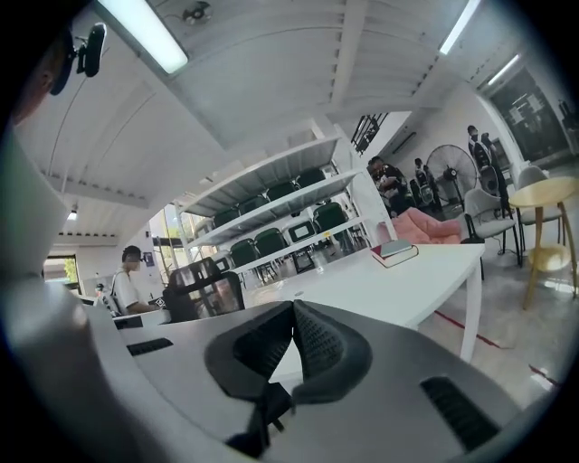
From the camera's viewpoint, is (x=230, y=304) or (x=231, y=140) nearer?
(x=230, y=304)

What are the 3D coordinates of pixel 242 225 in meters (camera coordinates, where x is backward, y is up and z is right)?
(-1.510, 0.104, -0.535)

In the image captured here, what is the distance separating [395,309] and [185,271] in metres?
1.146

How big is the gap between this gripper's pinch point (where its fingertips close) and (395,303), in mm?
444

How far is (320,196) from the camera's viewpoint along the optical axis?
1684mm

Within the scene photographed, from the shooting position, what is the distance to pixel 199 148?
1761 millimetres

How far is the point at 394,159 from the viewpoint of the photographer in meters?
4.261

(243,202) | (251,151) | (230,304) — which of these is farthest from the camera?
(251,151)

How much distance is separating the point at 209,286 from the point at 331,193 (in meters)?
1.684

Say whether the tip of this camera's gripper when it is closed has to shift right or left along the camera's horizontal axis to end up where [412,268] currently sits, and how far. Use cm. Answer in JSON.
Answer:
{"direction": "right", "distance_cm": 53.0}

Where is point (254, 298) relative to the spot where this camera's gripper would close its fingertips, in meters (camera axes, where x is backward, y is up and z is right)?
(-1.408, -0.708, -0.412)

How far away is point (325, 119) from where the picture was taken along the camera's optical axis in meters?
1.789

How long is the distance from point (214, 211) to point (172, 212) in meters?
5.376

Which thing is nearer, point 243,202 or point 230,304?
point 230,304

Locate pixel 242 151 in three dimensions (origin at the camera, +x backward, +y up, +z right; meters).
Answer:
(-1.976, 1.362, -0.769)

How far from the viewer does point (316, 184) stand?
4.033 feet

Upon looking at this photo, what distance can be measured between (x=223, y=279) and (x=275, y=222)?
3.804 feet

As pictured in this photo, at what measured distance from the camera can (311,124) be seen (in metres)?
1.930

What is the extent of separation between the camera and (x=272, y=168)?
1462mm

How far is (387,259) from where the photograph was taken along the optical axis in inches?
22.62

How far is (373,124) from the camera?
379.4 cm

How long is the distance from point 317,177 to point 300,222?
518mm

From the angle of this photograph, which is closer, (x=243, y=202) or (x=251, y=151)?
(x=243, y=202)

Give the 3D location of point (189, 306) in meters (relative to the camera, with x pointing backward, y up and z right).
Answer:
(-0.736, -0.478, -0.672)

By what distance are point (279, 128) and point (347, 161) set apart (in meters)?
1.223

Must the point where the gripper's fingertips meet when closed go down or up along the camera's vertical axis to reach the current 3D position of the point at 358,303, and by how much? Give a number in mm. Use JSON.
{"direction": "down", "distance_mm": 202}

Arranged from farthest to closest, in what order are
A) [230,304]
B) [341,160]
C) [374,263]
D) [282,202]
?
[341,160] → [282,202] → [230,304] → [374,263]
